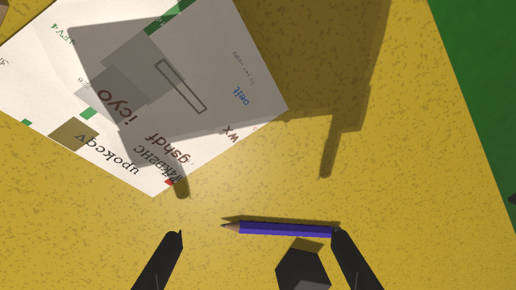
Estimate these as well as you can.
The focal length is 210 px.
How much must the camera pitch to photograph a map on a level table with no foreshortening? 26°.
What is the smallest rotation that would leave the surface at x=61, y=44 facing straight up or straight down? 15°.
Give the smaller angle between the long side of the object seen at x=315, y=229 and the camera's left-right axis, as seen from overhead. 13°.
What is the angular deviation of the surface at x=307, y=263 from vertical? 0°.
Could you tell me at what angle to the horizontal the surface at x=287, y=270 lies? 90°.
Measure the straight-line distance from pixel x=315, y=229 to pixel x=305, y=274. 33 mm.
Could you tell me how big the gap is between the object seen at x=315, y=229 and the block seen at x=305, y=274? 19 mm.
